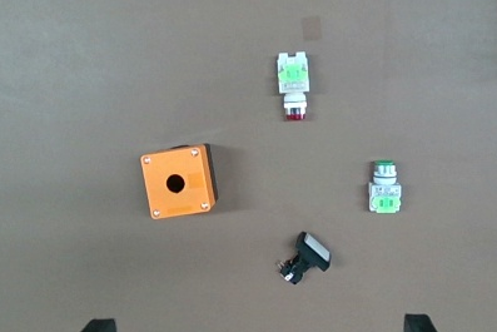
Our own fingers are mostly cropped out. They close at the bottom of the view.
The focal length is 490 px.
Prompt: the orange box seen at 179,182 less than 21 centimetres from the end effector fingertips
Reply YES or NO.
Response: NO.

